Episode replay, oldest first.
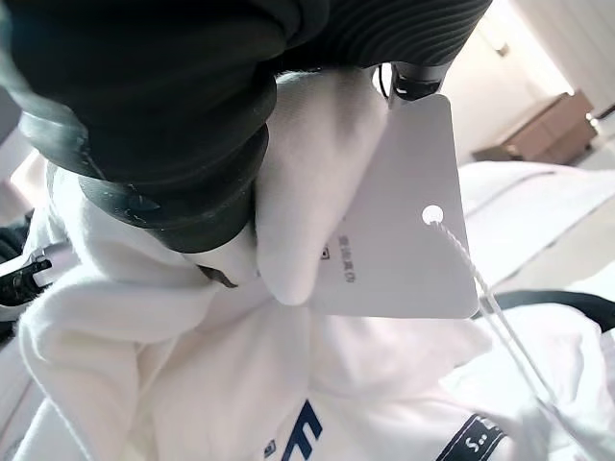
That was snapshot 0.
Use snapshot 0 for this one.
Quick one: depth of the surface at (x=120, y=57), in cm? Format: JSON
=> {"answer_cm": 4}
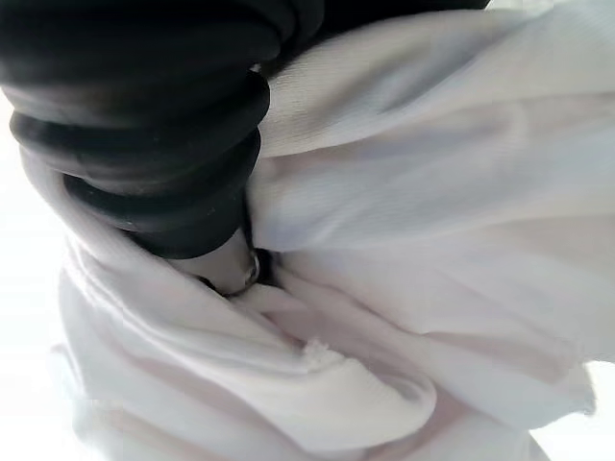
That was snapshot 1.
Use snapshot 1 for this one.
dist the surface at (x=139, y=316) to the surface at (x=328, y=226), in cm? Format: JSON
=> {"answer_cm": 5}
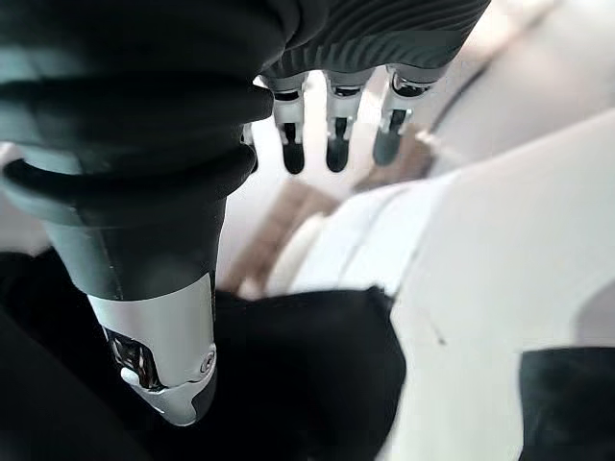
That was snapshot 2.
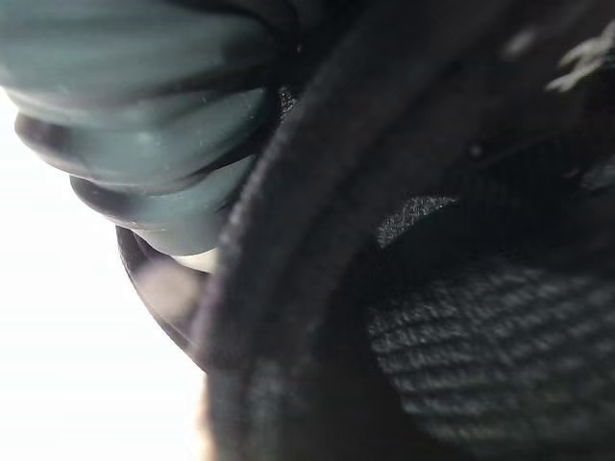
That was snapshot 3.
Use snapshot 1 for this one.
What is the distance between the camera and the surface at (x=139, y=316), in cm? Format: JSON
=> {"answer_cm": 7}
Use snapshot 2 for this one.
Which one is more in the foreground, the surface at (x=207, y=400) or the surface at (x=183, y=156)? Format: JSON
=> {"answer": "surface at (x=183, y=156)"}
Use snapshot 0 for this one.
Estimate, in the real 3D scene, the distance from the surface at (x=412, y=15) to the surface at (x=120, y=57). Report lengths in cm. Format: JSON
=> {"answer_cm": 7}
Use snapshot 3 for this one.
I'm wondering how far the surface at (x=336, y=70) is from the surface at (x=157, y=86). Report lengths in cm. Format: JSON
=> {"answer_cm": 4}
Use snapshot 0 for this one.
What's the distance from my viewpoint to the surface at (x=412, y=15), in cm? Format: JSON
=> {"answer_cm": 7}
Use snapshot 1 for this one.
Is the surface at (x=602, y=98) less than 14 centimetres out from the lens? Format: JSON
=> {"answer": true}
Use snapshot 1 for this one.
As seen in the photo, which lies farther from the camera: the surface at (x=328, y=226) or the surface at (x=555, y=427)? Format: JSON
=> {"answer": "surface at (x=555, y=427)"}
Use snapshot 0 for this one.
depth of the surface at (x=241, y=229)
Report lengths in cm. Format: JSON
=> {"answer_cm": 8}
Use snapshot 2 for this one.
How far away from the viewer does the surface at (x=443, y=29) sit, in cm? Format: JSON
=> {"answer_cm": 9}
